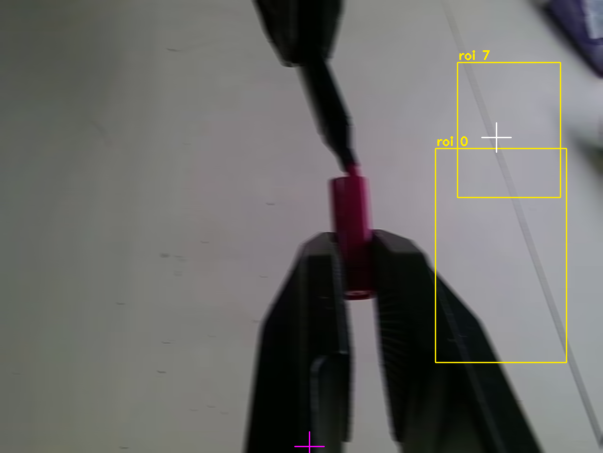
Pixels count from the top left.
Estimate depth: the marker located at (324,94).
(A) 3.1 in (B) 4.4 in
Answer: (B) 4.4 in
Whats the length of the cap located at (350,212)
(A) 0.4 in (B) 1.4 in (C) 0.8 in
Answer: (B) 1.4 in
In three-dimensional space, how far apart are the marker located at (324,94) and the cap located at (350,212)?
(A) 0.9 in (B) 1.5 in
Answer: (B) 1.5 in
